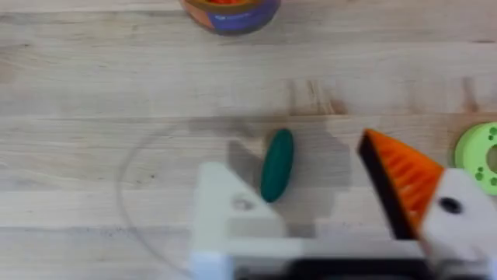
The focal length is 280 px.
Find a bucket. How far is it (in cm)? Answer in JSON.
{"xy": [231, 12], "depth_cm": 32.3}
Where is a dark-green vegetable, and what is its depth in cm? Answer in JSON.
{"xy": [276, 165], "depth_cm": 34.0}
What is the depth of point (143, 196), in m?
0.363
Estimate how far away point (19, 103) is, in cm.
38.1
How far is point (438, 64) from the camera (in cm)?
38.2
